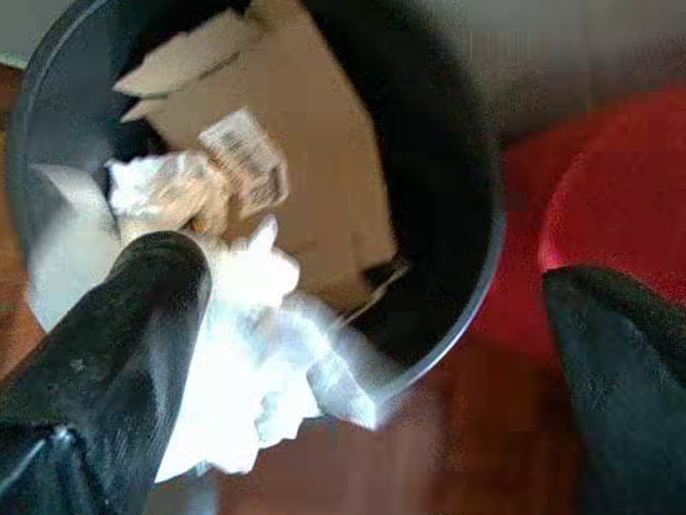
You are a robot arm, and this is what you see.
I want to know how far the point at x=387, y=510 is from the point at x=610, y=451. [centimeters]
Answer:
63.4 cm
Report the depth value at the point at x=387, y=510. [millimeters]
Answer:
Around 643 mm.
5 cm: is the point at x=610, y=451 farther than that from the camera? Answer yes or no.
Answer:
Yes.
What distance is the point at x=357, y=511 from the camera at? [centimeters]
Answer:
About 61.7 cm.
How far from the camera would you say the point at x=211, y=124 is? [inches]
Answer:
The point at x=211, y=124 sits about 16.2 in away.
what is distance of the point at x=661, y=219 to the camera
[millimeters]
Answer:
It's about 300 mm away.
